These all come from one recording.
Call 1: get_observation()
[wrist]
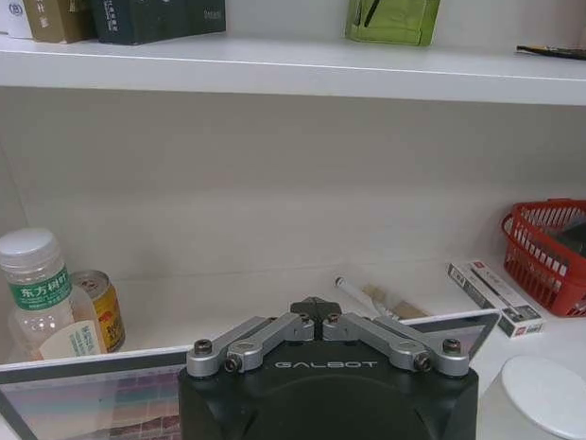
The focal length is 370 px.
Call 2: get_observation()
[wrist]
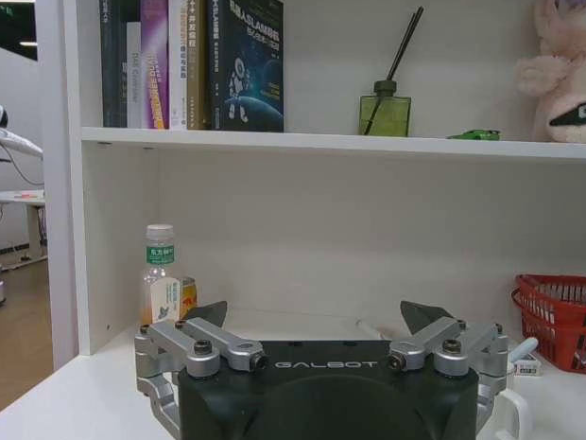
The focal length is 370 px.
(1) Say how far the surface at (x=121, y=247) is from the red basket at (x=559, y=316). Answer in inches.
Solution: approx 28.4 inches
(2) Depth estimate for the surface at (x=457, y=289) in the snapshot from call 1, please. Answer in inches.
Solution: About 23.6 inches.
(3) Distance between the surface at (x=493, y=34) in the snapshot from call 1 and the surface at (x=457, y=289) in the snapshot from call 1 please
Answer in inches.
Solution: It comes to 14.6 inches.
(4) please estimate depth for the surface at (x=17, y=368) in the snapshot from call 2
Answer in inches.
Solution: Looks like 74.5 inches.
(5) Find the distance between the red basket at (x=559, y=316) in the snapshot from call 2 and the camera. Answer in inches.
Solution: About 22.4 inches from the camera.
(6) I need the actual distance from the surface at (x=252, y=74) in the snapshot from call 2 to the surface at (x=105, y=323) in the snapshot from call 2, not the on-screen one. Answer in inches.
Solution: Straight line: 18.8 inches.
